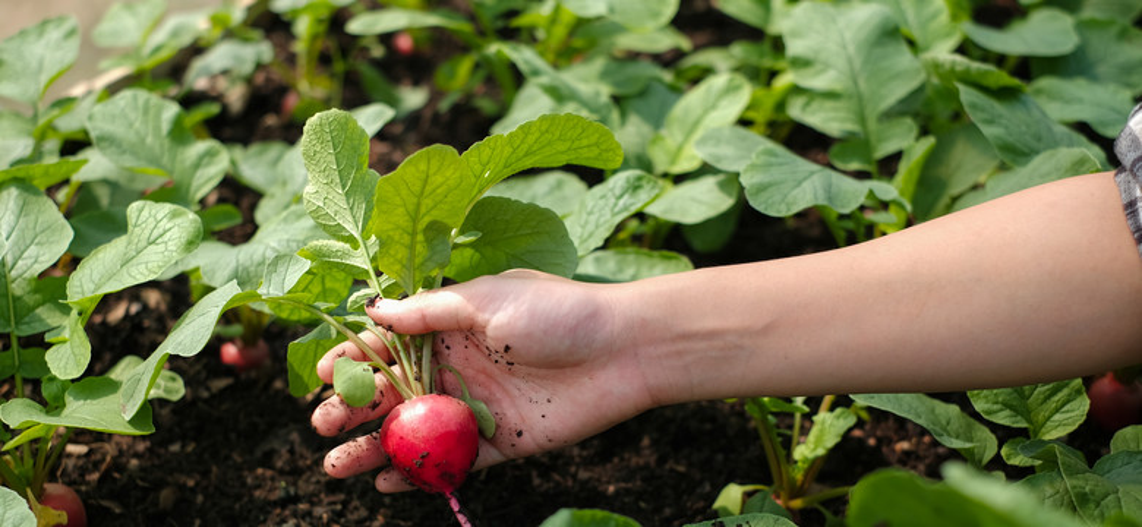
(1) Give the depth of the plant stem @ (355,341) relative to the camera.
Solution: ~73.9 cm
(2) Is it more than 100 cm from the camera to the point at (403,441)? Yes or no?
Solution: no
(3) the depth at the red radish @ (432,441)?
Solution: ~70.2 cm
